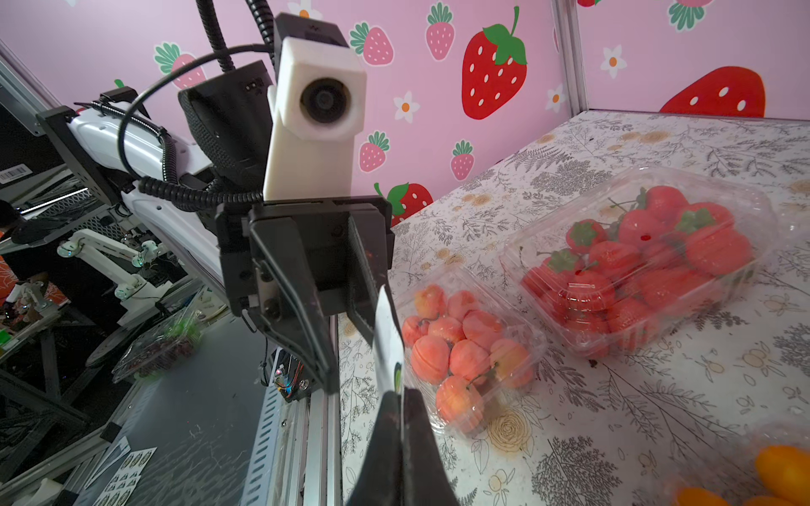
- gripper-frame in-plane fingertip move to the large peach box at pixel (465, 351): right 0.068m and down 0.141m
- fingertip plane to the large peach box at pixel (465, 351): 0.165m
